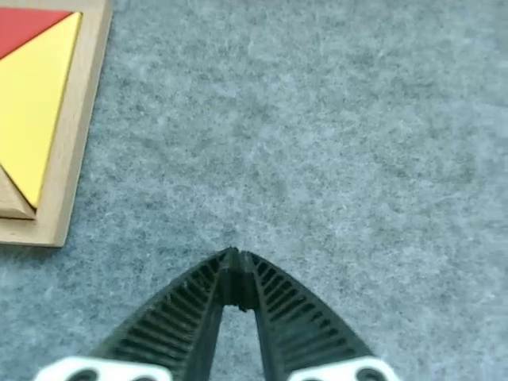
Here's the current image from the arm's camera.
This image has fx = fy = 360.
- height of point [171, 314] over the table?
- 0.048 metres
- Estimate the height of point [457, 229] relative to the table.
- 0.000 metres
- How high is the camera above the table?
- 0.148 metres
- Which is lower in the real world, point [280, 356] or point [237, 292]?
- point [237, 292]
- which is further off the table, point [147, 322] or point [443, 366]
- point [147, 322]
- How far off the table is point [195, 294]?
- 0.041 metres
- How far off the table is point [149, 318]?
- 0.052 metres
